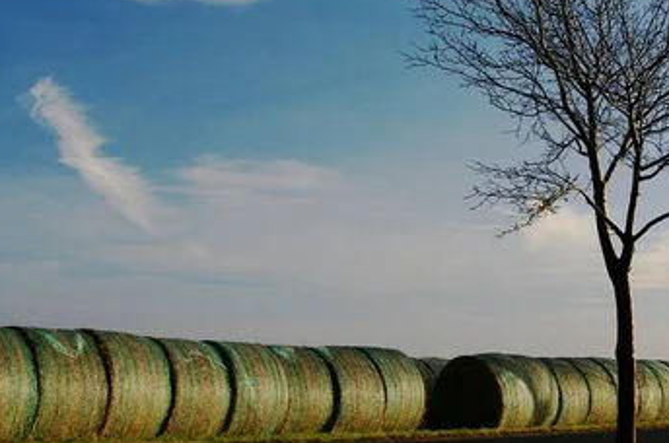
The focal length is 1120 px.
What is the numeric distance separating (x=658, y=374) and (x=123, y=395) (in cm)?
2160

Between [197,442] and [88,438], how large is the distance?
6.31ft

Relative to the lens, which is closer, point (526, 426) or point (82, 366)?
point (82, 366)

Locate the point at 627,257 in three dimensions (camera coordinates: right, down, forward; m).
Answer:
(3.92, 0.48, 14.82)

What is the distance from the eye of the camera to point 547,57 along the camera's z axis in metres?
14.9

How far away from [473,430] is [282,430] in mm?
5255

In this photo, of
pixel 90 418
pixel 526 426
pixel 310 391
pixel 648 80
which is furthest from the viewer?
pixel 526 426

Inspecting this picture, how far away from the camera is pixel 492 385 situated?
2847cm

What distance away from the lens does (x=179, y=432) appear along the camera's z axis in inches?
849

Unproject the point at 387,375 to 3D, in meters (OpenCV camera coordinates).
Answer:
(1.25, 3.60, 26.19)

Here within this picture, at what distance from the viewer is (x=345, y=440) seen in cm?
2244

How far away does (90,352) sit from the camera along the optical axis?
20.6 m

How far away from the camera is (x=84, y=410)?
1999cm

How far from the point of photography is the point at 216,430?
2234cm

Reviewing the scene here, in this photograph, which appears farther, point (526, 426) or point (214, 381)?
point (526, 426)

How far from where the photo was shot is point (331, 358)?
25.3 meters

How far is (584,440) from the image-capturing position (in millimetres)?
24752

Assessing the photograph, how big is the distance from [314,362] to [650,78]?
12.1 m

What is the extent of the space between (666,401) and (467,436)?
13.6 metres

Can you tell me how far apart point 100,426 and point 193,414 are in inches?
86.3

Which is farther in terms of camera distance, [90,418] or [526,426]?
[526,426]

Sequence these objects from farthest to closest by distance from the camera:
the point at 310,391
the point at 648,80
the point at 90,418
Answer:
the point at 310,391 → the point at 90,418 → the point at 648,80

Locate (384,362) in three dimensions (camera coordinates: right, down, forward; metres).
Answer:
(1.17, 3.31, 26.44)
